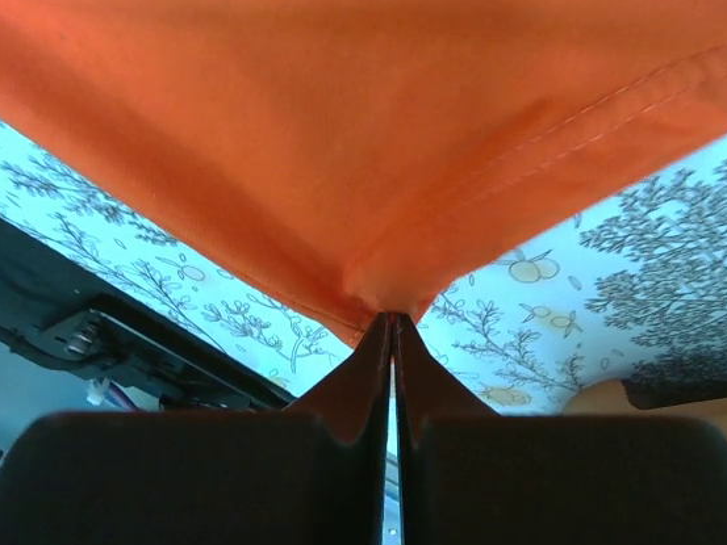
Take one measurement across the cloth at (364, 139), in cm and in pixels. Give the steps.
Actual span ~ 17.3 cm
Endpoints: (36, 139), (709, 139)
Span in pixels = 709 - 36 = 673 px
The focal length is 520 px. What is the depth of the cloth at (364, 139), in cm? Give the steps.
Distance = focal length * actual span / span in pixels = 520 * 17.3 / 673 = 13.4 cm
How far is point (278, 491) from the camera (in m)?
0.031
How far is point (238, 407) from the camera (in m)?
0.277
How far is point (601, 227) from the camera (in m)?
0.141
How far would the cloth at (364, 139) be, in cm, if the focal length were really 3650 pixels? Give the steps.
Distance = focal length * actual span / span in pixels = 3650 * 17.3 / 673 = 93.8 cm
